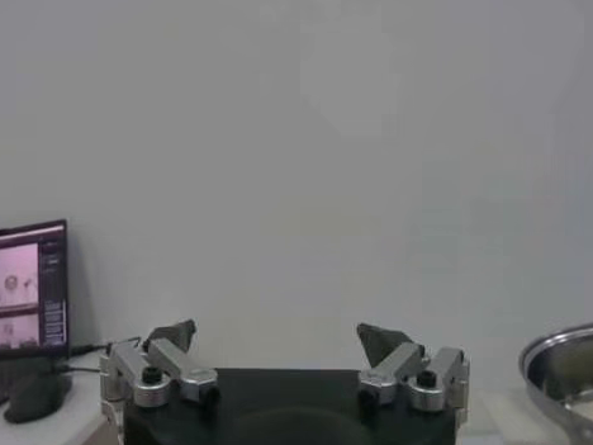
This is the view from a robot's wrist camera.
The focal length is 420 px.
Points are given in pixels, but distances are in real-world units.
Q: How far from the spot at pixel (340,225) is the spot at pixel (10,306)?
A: ~24.0 inches
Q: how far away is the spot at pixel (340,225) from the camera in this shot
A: ~27.4 inches
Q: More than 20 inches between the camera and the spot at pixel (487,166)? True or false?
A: true
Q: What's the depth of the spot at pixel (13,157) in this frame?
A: ~29.8 inches
